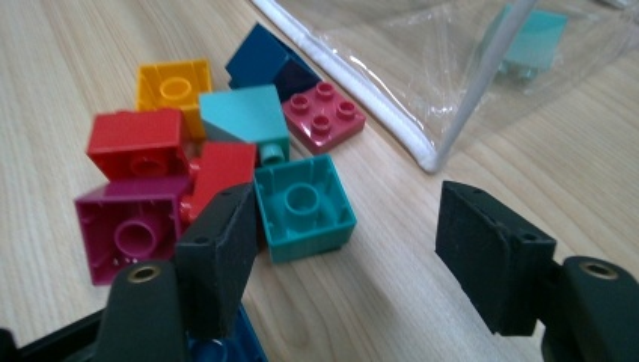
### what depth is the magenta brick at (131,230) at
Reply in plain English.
The estimated depth of the magenta brick at (131,230) from the camera is 11.4cm.

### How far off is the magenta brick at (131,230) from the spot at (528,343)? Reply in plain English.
distance from the spot at (528,343) to the magenta brick at (131,230) is roughly 14.7cm

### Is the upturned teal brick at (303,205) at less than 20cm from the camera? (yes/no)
Yes

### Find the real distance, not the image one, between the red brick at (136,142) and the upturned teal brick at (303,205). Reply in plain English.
The straight-line distance between the red brick at (136,142) and the upturned teal brick at (303,205) is 6.5cm.

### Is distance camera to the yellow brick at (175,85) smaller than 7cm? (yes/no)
No

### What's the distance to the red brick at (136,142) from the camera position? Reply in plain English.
Measured from the camera, the red brick at (136,142) is 11.7cm away.

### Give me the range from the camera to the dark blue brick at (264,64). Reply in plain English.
The dark blue brick at (264,64) sits 15.5cm from the camera.

